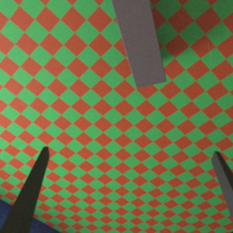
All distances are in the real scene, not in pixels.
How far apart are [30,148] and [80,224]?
0.25m

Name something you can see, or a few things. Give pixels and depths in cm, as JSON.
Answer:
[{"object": "block", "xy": [140, 41], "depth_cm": 30.6}]

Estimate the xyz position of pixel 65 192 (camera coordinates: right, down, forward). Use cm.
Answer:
(-11.0, 16.2, 57.1)

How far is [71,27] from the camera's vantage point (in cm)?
36.1

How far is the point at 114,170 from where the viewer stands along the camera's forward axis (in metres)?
0.52

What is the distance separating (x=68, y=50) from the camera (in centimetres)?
38.1

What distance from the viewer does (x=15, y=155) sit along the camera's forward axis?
20.15 inches

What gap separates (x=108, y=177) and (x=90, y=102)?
0.594 feet

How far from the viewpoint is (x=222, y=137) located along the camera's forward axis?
0.46 metres

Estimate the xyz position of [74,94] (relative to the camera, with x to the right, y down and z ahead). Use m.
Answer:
(-0.067, -0.034, 0.424)

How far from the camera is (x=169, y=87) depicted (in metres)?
0.41

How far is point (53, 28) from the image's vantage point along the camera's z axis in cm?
36.3

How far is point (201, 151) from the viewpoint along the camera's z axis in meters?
0.48

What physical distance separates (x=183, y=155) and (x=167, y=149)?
1.29 inches
